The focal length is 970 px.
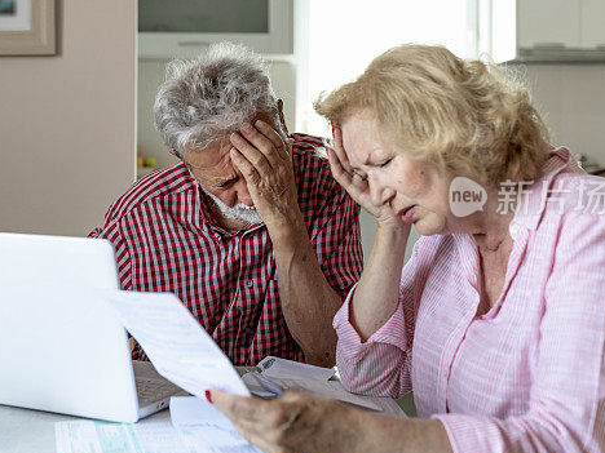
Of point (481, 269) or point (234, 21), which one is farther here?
point (234, 21)

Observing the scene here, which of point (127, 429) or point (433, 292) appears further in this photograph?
point (433, 292)

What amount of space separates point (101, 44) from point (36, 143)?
1.16 feet

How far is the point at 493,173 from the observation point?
1369mm

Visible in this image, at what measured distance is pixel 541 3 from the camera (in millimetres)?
4698

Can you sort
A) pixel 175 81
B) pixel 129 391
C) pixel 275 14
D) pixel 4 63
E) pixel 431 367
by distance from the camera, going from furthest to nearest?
pixel 275 14, pixel 4 63, pixel 175 81, pixel 431 367, pixel 129 391

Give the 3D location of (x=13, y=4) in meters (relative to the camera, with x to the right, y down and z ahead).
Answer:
(-0.85, -0.65, 2.79)

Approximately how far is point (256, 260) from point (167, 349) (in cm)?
81

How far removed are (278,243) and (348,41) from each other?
3.42 m

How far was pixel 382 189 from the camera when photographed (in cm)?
147

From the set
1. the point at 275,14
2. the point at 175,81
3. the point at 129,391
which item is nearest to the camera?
the point at 129,391

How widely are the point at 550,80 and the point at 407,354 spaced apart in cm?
372

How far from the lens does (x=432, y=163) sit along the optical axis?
138 centimetres

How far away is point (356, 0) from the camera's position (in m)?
5.16

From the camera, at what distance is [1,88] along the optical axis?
2.81 m

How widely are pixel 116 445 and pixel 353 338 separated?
53cm

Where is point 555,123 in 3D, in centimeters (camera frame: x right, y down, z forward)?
(128, -53, 508)

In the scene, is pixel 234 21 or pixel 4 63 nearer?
pixel 4 63

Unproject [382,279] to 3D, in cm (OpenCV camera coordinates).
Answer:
(13, 9, 161)

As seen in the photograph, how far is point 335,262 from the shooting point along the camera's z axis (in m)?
2.06

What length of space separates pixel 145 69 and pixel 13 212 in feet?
6.67

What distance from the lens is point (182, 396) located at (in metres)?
1.43

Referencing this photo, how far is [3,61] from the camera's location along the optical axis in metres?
2.81
